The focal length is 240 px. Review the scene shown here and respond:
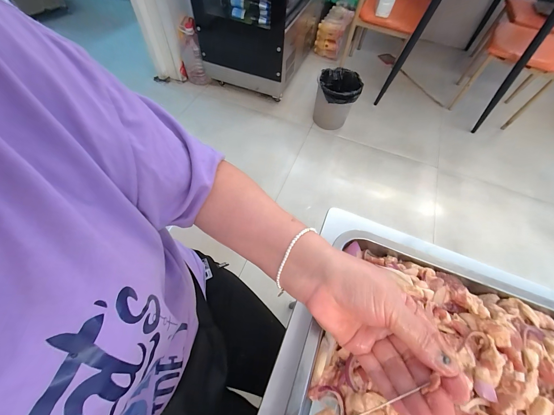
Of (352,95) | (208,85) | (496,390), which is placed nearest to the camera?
(496,390)

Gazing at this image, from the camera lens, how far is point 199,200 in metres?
0.29

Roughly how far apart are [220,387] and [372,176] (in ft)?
4.22

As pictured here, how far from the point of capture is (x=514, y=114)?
1682mm

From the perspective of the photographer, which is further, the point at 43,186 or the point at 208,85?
the point at 208,85

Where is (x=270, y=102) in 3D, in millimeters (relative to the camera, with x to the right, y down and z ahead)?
(-48, -716, 1652)

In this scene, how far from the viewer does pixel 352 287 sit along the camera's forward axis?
0.20 meters

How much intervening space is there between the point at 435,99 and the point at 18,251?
2345 mm

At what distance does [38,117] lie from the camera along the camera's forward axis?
5.56 inches

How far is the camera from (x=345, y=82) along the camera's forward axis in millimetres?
1463

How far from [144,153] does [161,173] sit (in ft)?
0.08

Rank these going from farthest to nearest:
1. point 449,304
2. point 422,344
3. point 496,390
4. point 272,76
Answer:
point 272,76 → point 449,304 → point 496,390 → point 422,344

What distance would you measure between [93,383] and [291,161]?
1.34m

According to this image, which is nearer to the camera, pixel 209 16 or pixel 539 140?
pixel 209 16

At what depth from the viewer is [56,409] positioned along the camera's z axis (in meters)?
0.15

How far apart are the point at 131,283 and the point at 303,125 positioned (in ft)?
4.97

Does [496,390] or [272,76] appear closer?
[496,390]

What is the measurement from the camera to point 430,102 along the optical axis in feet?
6.09

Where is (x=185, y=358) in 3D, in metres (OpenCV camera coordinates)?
(-0.120, 0.199, 0.318)

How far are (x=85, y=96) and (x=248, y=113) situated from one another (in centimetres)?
158.2

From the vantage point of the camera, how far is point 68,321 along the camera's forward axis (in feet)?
0.51

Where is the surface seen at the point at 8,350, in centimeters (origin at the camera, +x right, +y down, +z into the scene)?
(-15.2, 8.1, 13.6)

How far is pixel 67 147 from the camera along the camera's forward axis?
0.509 ft
